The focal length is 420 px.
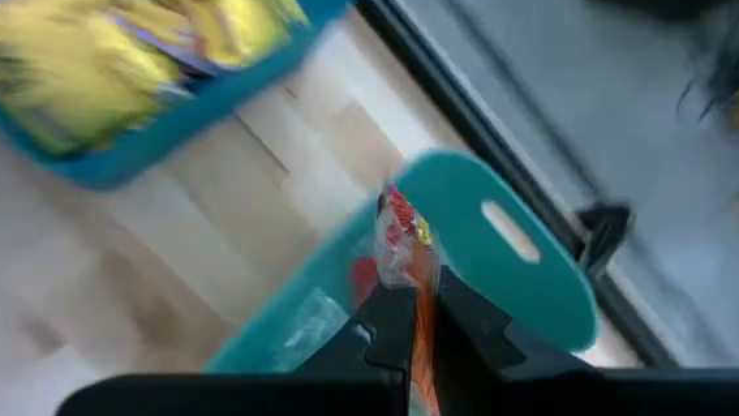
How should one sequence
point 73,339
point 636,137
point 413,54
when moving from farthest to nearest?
point 636,137, point 413,54, point 73,339

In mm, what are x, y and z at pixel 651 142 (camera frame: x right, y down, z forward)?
(1251, -290, 1829)

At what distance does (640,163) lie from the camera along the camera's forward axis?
176.4 cm

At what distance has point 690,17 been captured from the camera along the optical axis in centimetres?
200.7

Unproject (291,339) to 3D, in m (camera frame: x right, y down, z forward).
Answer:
(-0.044, 0.075, 0.240)

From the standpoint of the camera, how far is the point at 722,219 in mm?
1885

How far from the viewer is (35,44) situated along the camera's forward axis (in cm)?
17.8

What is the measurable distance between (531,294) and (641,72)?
2.171 m

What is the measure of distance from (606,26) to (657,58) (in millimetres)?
344

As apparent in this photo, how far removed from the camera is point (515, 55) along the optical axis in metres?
1.641

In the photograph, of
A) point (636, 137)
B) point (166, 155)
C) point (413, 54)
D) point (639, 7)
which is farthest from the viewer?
point (639, 7)

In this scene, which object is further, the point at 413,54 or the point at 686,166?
the point at 686,166

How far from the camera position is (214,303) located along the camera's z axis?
0.774ft

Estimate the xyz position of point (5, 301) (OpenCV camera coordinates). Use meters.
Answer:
(-0.171, 0.044, 0.203)

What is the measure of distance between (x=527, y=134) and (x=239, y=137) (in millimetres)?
1470

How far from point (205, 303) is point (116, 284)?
44 millimetres

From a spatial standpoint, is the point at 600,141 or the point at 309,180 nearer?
the point at 309,180

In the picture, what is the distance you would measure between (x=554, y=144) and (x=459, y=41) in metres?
0.529

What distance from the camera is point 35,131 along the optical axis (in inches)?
7.18

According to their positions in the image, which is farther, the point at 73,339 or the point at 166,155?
the point at 166,155

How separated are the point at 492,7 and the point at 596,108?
1.988ft

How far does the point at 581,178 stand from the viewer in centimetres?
160.6

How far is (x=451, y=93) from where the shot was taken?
1.047ft
